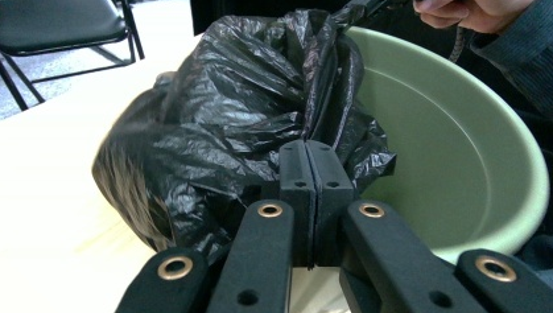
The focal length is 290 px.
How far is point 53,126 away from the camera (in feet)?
1.297

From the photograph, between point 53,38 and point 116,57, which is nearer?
point 53,38

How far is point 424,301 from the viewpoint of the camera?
0.047 meters

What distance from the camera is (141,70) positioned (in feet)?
1.677

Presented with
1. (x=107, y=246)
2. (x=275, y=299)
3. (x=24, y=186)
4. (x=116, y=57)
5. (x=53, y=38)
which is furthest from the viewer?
(x=116, y=57)

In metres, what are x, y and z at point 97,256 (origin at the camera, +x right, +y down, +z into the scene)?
(-0.180, 0.100, 0.284)

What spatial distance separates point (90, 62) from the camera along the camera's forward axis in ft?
4.973

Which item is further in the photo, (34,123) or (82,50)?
(82,50)

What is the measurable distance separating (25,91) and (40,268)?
58.96 inches

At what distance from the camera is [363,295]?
0.215 ft

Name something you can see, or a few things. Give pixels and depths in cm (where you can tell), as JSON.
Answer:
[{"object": "bin", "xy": [459, 149], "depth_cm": 21.7}, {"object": "bag", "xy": [222, 110]}]

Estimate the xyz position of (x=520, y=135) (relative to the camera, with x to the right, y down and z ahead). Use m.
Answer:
(0.149, -0.013, 0.173)

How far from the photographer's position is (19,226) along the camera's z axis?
0.971 ft

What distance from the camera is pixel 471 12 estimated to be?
28.6 centimetres

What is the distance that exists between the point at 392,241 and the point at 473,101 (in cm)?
19.8

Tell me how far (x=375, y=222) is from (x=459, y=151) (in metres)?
0.189

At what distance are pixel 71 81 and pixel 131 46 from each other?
0.474 metres

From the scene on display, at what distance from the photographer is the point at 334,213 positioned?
81 mm
